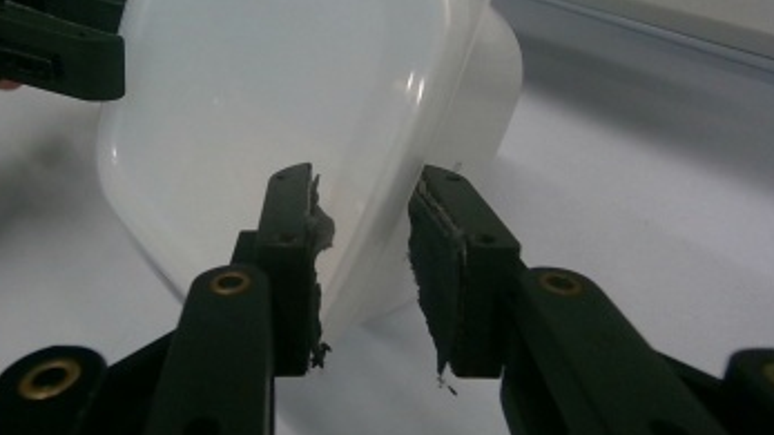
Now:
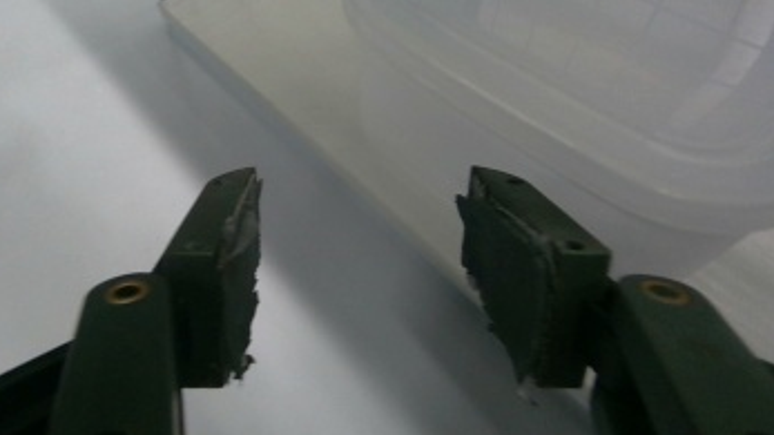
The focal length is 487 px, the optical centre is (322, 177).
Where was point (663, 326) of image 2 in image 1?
on the gripper
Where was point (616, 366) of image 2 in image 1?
on the gripper
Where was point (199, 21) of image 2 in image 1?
out of view
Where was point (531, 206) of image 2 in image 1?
on the gripper
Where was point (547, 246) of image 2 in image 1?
on the gripper
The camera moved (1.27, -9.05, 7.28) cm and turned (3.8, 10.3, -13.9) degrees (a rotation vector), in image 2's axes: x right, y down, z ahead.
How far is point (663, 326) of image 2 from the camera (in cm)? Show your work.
In image 1: it moves with the camera, so can't triangulate
Depth: about 6.1 cm
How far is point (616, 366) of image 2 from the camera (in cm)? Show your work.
In image 1: it moves with the camera, so can't triangulate
Depth: about 6.6 cm
